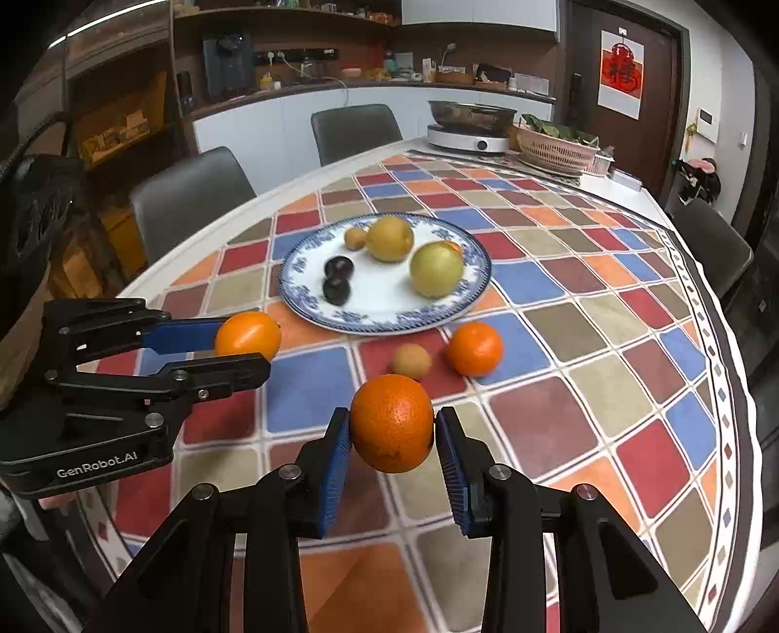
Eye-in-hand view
Shifting the plate near (382,306) onto where the small tan fruit near (355,236) is means going, along the camera's axes, 3.4 cm left, 8.6 cm up and 6.0 cm forward.
Toward the small tan fruit near (355,236), the small yellow fruit near (412,361) must move in the image in this vertical direction: up.
The answer for where the small tan fruit near (355,236) is vertically in the image relative to the tangerine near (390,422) is up.
versus the small tan fruit near (355,236), the small yellow fruit near (412,361) in camera depth: closer
Along the camera's depth axis, the small yellow fruit near (412,361) relative to the tangerine is farther.
